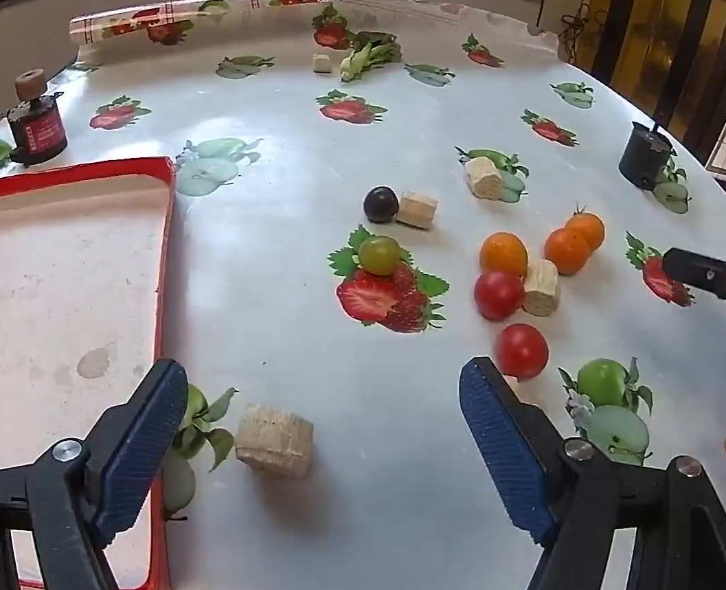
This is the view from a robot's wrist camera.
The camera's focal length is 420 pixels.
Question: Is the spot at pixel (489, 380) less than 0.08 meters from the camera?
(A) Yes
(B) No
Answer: B

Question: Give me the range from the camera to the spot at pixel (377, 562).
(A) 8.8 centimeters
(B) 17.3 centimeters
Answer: B

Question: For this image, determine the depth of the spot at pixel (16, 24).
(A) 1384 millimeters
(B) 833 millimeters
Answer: B

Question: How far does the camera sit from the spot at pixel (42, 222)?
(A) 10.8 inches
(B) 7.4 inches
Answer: A

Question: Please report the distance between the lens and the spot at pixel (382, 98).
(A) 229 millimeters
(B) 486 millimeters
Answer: B

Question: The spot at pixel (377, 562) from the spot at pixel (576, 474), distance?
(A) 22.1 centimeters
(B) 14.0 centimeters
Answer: B

